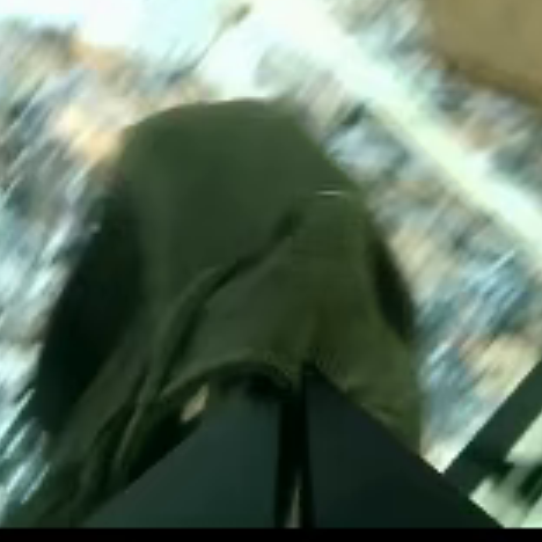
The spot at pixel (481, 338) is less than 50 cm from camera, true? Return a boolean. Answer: false
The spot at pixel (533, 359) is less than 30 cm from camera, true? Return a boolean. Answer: false
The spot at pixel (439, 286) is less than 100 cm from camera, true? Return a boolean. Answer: true
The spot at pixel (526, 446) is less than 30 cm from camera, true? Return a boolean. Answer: false
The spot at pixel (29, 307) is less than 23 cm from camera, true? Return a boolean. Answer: false
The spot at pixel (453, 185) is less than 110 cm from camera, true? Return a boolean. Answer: true
